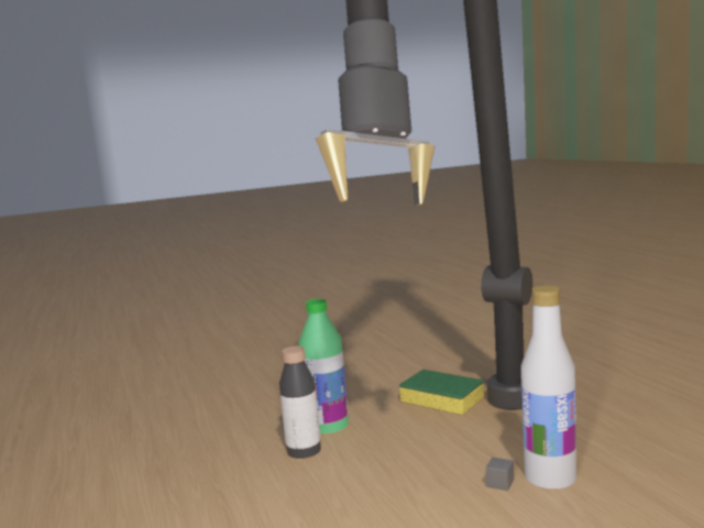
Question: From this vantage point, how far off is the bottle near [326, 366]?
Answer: 93.9 cm

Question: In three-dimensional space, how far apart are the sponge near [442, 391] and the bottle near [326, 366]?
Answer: 18.7 cm

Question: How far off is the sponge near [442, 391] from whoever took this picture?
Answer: 99.6 cm

